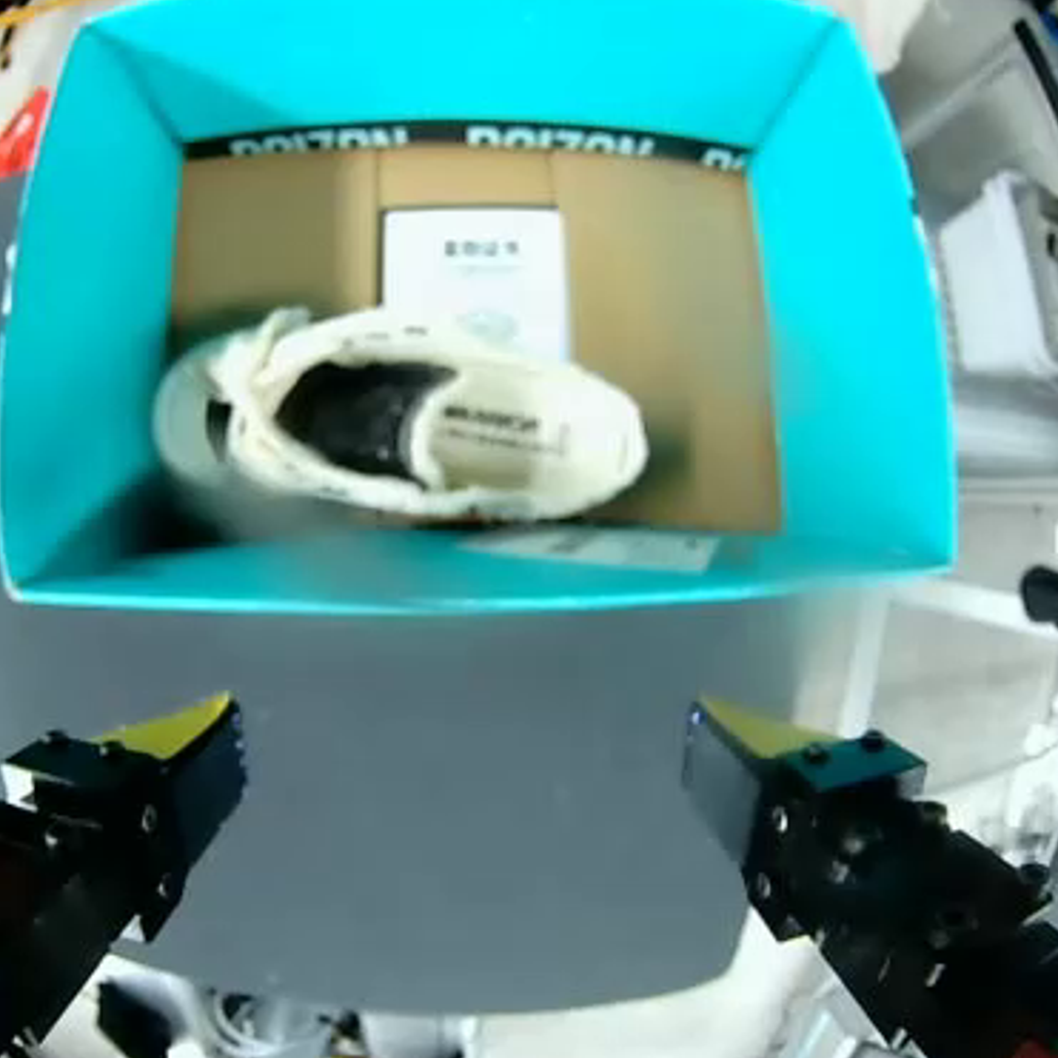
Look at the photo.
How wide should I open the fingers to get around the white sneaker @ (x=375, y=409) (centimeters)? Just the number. 8.2
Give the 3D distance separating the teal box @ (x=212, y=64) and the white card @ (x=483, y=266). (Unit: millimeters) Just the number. 205
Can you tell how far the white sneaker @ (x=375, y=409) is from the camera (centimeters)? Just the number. 27.2
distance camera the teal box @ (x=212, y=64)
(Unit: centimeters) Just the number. 24.7
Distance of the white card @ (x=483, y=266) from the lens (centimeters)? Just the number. 34.6
